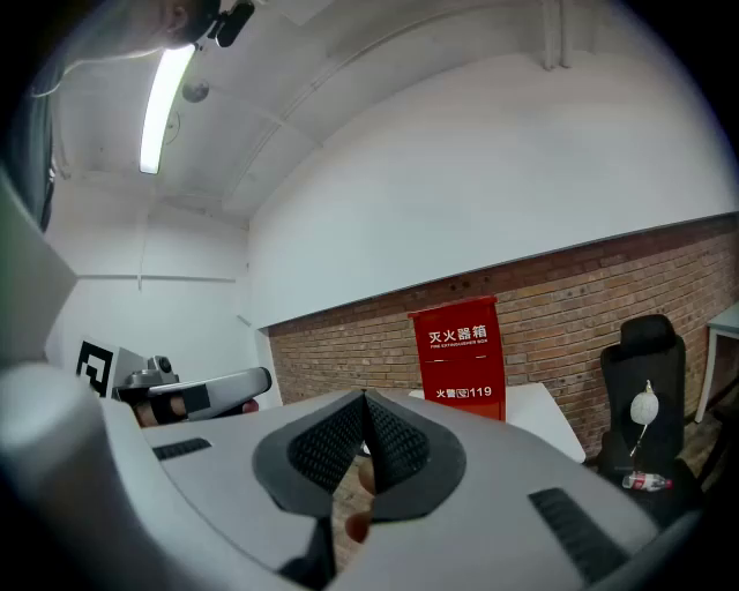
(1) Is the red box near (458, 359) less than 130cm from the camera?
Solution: yes
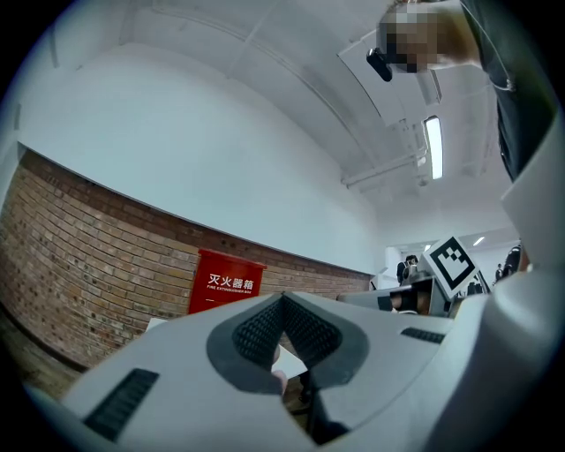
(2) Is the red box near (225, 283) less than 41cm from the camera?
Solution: no
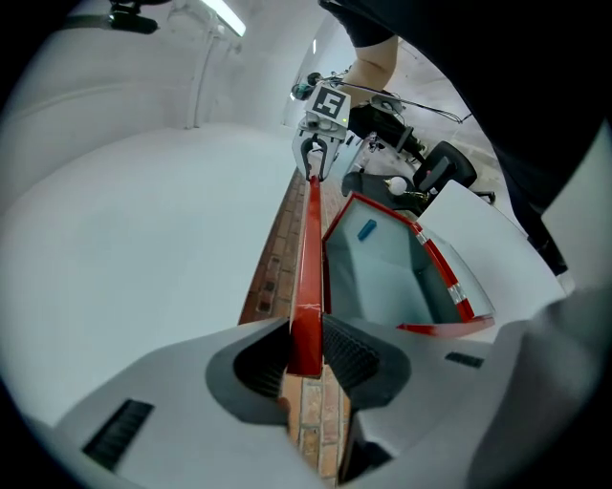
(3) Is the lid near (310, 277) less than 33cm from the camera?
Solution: yes
